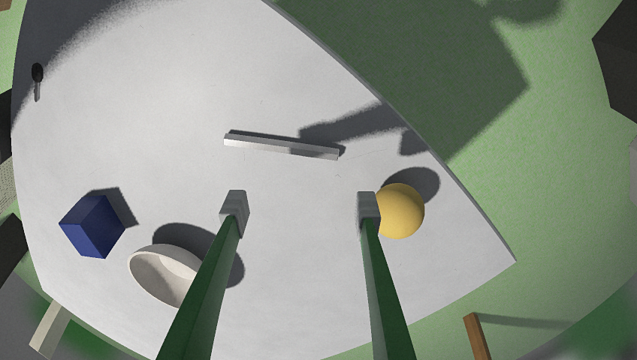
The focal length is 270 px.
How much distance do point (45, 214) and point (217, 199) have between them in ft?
1.018

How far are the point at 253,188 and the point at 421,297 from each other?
0.758ft

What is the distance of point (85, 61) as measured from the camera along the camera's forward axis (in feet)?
0.465

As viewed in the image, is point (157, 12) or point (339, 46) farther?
point (339, 46)

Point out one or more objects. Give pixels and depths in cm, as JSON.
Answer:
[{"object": "cube", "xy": [92, 226], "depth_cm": 19.1}, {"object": "key", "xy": [37, 79], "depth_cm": 14.0}, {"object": "bowl", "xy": [164, 271], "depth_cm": 26.3}, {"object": "ball", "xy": [400, 211], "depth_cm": 16.6}]

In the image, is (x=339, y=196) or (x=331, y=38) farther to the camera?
(x=331, y=38)

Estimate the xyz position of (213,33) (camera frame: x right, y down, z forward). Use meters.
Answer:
(-0.064, -0.090, 0.140)

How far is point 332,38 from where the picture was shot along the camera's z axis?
69.2 centimetres

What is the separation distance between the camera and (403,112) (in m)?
0.806

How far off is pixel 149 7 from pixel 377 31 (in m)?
0.687

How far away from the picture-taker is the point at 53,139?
0.179 metres

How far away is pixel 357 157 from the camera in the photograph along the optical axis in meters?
0.186

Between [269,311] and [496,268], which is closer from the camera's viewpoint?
[496,268]

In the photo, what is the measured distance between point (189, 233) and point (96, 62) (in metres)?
0.174

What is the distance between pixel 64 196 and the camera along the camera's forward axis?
219 millimetres

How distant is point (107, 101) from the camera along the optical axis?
16.2 cm

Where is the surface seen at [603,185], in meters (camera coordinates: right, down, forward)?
(1.622, 0.032, 0.923)

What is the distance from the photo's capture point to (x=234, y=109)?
6.62 inches
